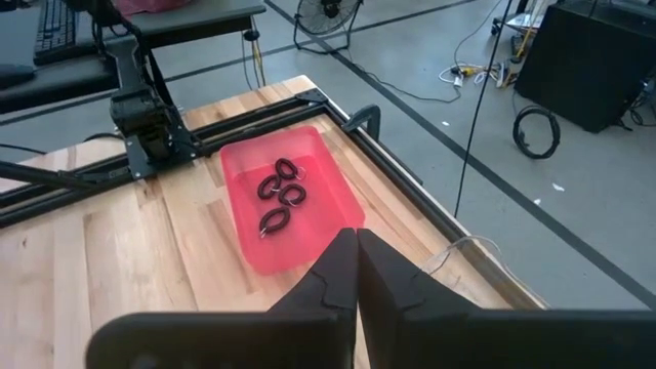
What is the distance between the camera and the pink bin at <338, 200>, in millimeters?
That's 601 mm.
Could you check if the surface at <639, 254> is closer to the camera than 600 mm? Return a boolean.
false
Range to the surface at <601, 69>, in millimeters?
It's about 1831 mm away.
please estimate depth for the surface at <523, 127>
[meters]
1.98 m from the camera.
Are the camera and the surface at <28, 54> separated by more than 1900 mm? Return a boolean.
false
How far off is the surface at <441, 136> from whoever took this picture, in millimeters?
Somewhere near 2031 mm.
